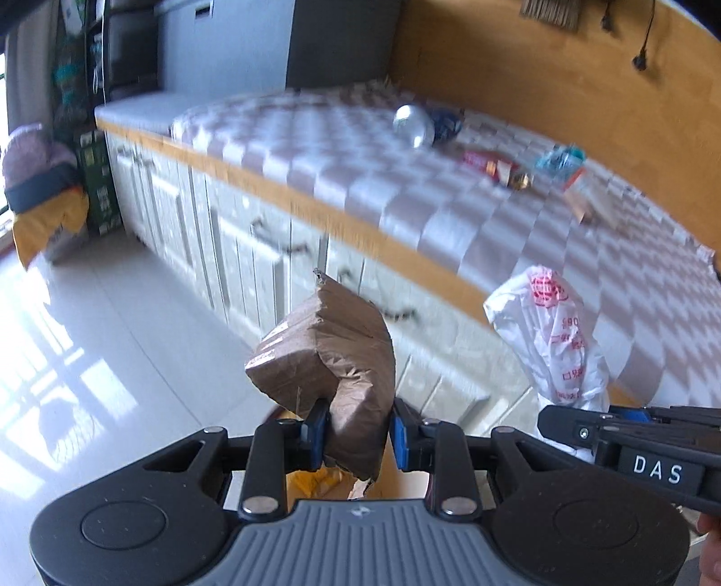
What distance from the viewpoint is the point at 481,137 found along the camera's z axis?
1.808 ft

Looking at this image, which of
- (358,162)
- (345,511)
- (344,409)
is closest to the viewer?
(345,511)

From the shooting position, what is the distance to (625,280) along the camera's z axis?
273 millimetres

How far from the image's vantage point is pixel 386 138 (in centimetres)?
42.3

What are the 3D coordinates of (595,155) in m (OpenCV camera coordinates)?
(0.532, -0.391, 0.544)

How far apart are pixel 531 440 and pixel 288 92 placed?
2.280 feet

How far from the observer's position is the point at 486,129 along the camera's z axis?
0.62 metres

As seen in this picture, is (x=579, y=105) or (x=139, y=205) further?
(x=139, y=205)

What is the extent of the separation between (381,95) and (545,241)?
2.098 ft

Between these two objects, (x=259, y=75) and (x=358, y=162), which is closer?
(x=358, y=162)

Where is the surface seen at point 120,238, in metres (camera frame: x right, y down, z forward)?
(-0.959, -0.361, 1.057)

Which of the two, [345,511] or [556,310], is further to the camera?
[556,310]

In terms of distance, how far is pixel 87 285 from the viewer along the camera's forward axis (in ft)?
2.88

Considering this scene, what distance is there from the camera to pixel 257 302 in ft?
2.01

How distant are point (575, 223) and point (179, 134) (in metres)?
0.58

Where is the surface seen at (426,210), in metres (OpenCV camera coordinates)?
(0.057, -0.103, 0.275)

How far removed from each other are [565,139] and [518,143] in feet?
0.41

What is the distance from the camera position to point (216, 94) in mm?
641

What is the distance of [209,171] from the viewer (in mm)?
418

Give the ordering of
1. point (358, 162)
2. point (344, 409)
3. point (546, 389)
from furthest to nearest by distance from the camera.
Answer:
point (358, 162), point (546, 389), point (344, 409)

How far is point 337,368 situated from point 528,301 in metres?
0.09

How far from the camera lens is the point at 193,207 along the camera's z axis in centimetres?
57.8

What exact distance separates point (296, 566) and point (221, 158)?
45.0 centimetres
